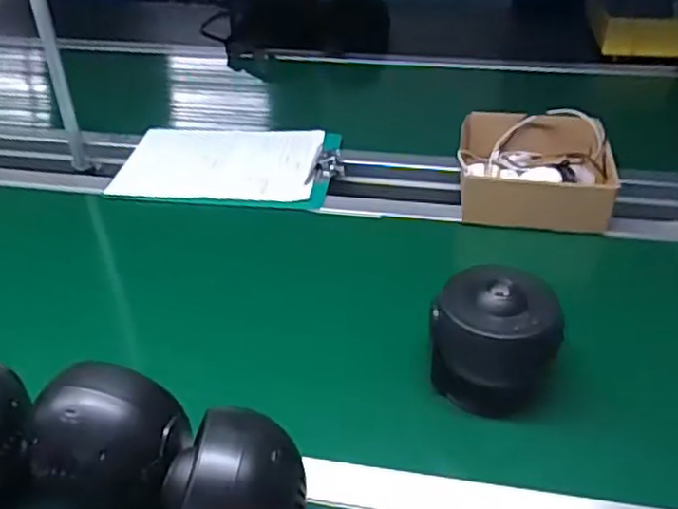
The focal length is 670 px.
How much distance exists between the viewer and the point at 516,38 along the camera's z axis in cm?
220.1

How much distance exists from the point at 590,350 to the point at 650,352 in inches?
3.73

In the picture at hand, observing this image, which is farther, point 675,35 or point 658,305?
point 675,35

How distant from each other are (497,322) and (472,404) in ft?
0.31

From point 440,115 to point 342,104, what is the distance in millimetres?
211

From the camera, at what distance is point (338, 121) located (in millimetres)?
1396

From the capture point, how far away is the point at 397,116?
4.641ft

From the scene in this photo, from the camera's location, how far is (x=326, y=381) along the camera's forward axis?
0.90m

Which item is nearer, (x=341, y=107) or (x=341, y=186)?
(x=341, y=186)

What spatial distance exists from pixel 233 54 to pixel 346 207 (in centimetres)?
57.8

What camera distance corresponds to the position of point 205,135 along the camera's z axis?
1.03 metres

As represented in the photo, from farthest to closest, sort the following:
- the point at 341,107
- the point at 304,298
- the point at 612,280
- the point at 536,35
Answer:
the point at 536,35, the point at 341,107, the point at 612,280, the point at 304,298

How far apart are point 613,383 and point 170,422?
0.81m

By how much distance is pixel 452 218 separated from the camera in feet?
2.92

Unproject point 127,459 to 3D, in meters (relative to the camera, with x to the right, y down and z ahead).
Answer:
(-0.150, 0.145, 0.474)

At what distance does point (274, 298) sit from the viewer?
0.90m

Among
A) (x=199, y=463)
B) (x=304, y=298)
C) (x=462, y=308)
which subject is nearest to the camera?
(x=199, y=463)

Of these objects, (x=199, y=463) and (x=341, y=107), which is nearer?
(x=199, y=463)

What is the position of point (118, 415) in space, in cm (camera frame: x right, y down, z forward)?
(-15.8, 11.5, 47.8)

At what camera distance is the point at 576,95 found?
1339 mm

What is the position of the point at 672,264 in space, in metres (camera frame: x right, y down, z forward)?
(0.505, 0.015, 1.011)

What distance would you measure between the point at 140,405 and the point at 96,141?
66.3 centimetres

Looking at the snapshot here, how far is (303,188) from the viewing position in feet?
3.04
